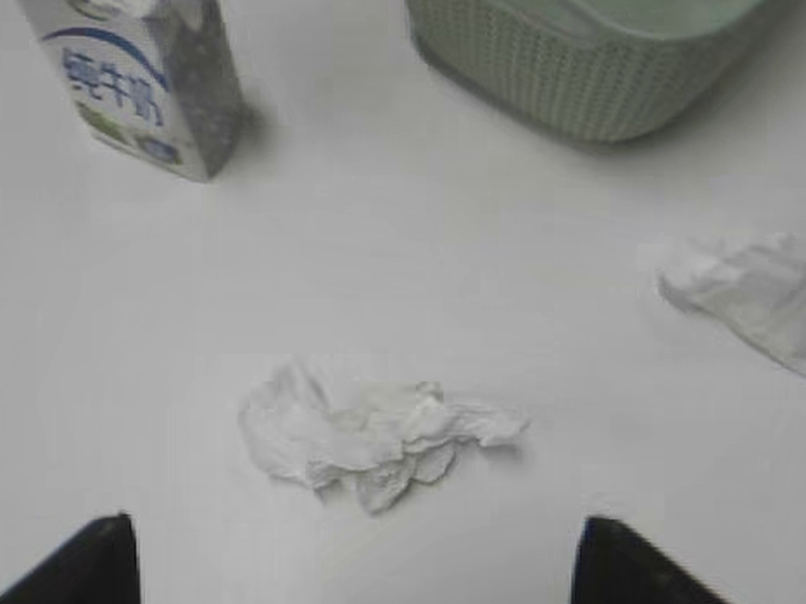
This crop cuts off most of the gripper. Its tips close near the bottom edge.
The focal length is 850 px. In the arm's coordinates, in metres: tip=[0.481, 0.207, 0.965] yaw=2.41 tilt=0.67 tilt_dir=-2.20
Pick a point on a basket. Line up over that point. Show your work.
Basket: at (558, 71)
Spot straight below the gripper: (384, 601)
Offset right in the picture ≈ 0.067 m
Offset up in the picture ≈ 0.186 m
Picture right, in the arm's axes = (cos(yaw), sin(yaw)) = (cos(2.41), sin(2.41)) = (-0.744, 0.668)
Picture up, in the arm's axes = (-sin(yaw), cos(yaw)) = (-0.668, -0.744)
Move = offset right × picture right + offset up × picture up = 0.067 × (-0.744, 0.668) + 0.186 × (-0.668, -0.744) = (-0.174, -0.094) m
New position = tip + move = (0.481, 0.207) + (-0.174, -0.094) = (0.307, 0.113) m
Distance to move = √((-0.174)² + (-0.094)²) = 0.198 m
Lined up before the move (within 0.02 m)? 0.198 ≥ 0.02, so no
